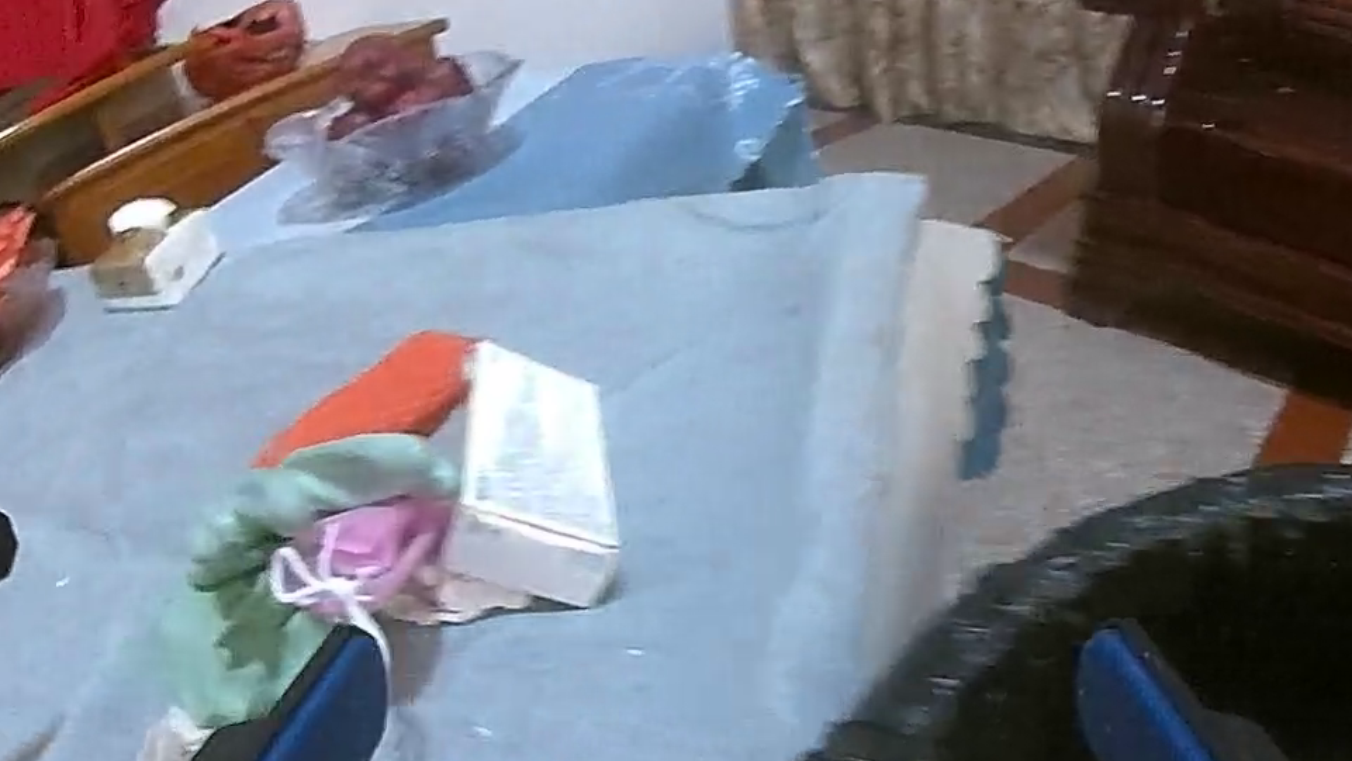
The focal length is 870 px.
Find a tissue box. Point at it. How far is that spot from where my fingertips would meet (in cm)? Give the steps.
Where the fingertips would meet: pixel (738, 621), depth ≈ 12.9 cm
Tissue box: pixel (532, 525), depth ≈ 28.0 cm
Forward = object depth − fingertip depth = 28.0 − 12.9 = 15.1 cm
Right of the fingertips ≈ -6.7 cm
Down from the fingertips ≈ 1.1 cm
Total distance = √(forward² + right² + down²) = √(15.1² + (-6.7)² + 1.1²) = 16.6 cm
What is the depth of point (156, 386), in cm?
51.6
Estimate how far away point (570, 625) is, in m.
0.289
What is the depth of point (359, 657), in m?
0.100
